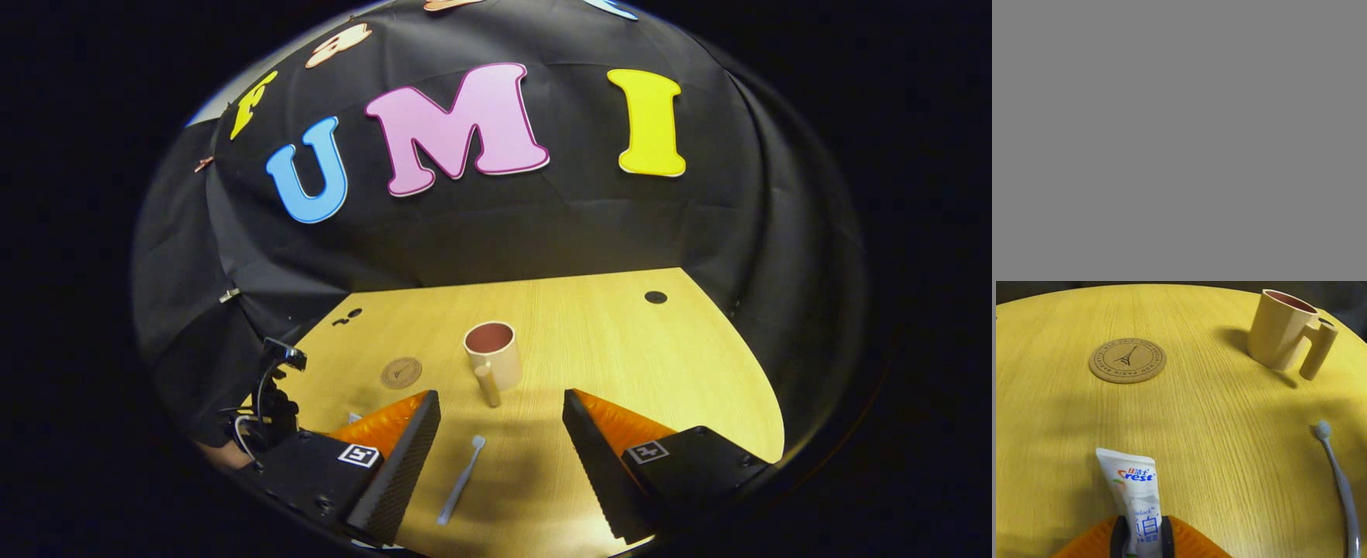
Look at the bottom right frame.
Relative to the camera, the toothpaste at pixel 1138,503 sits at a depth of 12.2 centimeters.
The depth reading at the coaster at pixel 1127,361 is 24.4 centimeters.
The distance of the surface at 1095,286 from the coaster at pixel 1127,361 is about 33.1 centimeters.
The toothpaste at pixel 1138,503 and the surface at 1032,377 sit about 20.9 centimeters from each other.
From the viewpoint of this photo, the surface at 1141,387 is 22.6 centimeters away.
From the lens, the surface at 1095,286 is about 39.6 centimeters away.
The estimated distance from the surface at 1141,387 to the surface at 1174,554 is 17.9 centimeters.
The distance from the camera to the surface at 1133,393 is 22.0 centimeters.
